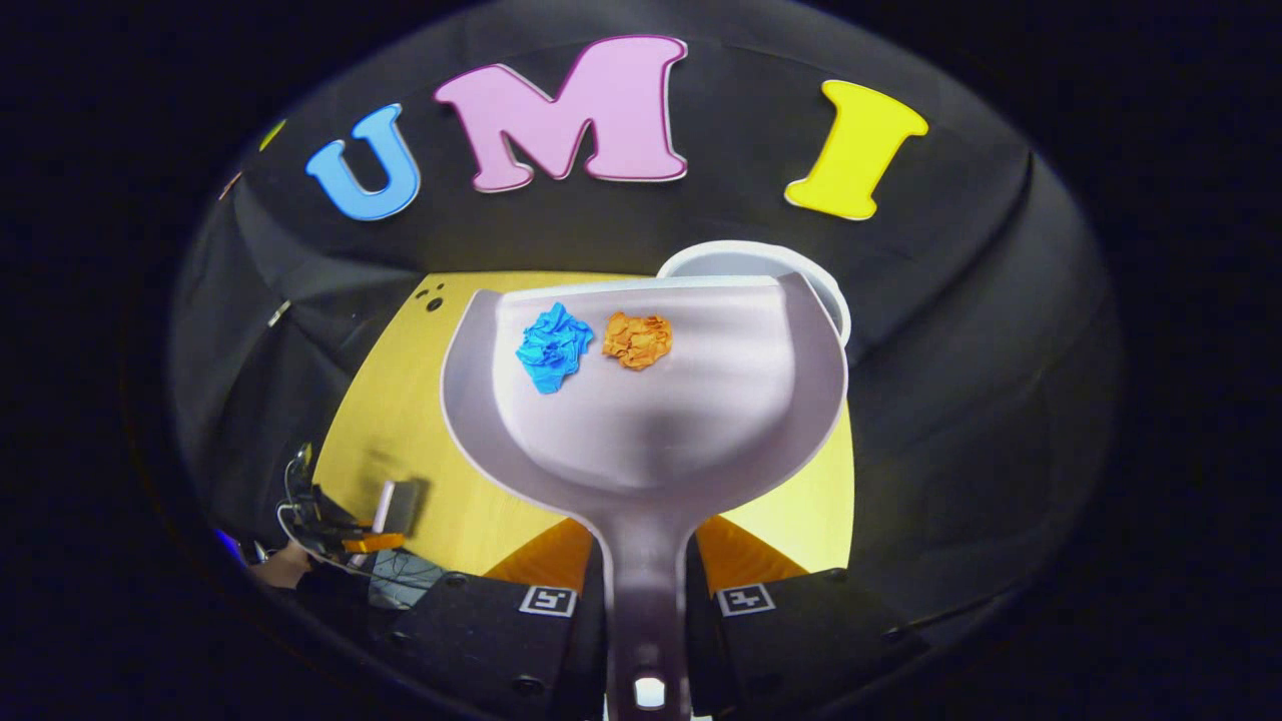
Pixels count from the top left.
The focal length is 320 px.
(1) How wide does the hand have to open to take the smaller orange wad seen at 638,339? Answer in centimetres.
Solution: Close to 3.9 centimetres.
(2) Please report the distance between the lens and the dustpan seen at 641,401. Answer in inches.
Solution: Its depth is about 6.8 inches.
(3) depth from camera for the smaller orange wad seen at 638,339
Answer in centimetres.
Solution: The depth is 18.0 centimetres.
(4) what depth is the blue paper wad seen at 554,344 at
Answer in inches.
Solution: The blue paper wad seen at 554,344 sits about 7.1 inches away.
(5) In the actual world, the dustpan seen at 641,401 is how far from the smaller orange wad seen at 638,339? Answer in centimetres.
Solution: Looks like 3.9 centimetres.
